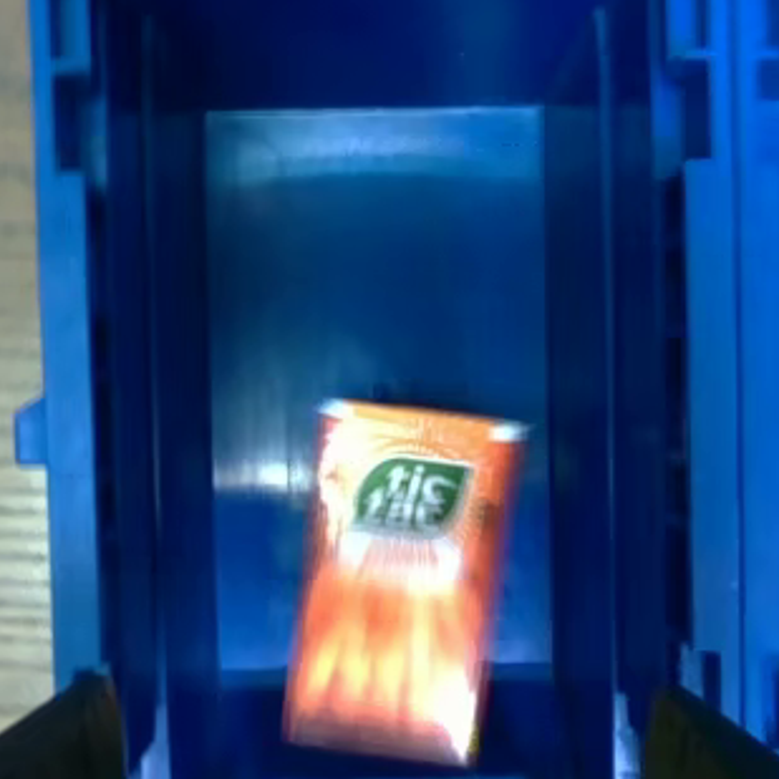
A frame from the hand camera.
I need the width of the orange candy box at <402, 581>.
38 mm

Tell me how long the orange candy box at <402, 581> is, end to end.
72 mm

